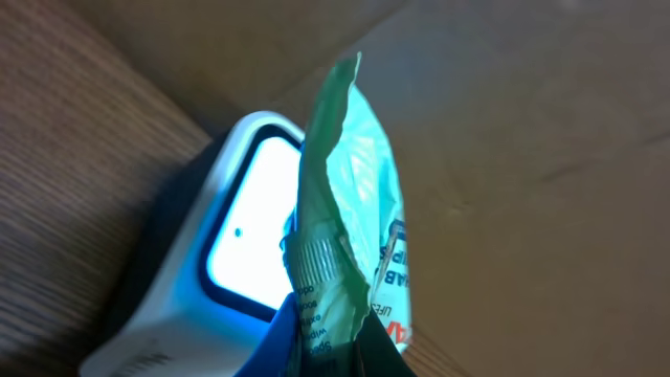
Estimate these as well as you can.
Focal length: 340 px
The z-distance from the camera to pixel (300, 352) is 7.1 centimetres.
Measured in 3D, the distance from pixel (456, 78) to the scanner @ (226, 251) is 15.6 centimetres.
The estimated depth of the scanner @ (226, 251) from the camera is 13.0 centimetres.
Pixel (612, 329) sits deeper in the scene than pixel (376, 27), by 11.7 centimetres.
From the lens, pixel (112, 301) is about 16.0 centimetres away.
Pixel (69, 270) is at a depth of 15.2 centimetres.
